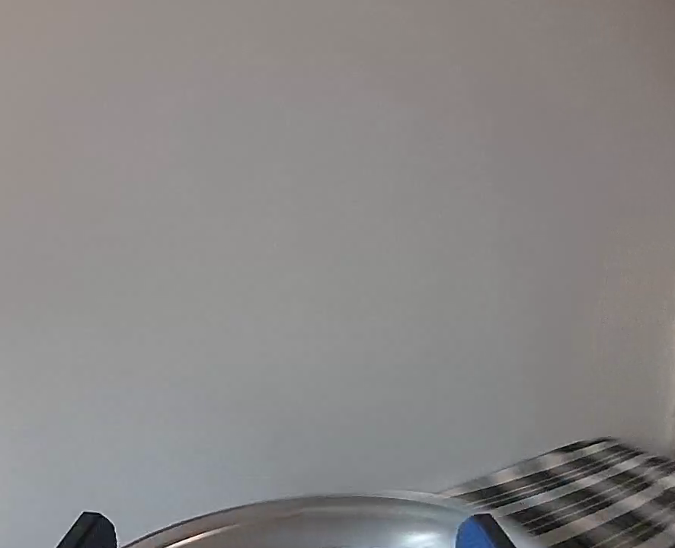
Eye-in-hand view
Prompt: Does the surface at (4,424) appear deeper in the image than the surface at (624,191)?
Response: No.

Prompt: In this picture, how far from the camera is the surface at (635,502)? Use a full sentence.
Response: From the viewpoint of this photo, the surface at (635,502) is 33.8 centimeters away.

Prompt: closer to camera: the surface at (443,351) or the surface at (107,514)? Use a full sentence.
Response: Looking at the surface at (443,351) and the surface at (107,514), the camera sits closer to the surface at (107,514).

Prompt: Q: distance between the surface at (4,424) and the surface at (178,487)? Use a full sentence.
Response: Between the surface at (4,424) and the surface at (178,487), the distance is 18.2 centimeters.

Prompt: What's the distance to the surface at (178,487) from the camera position? Use a full sentence.
Response: From the lens, the surface at (178,487) is about 37.6 centimeters away.

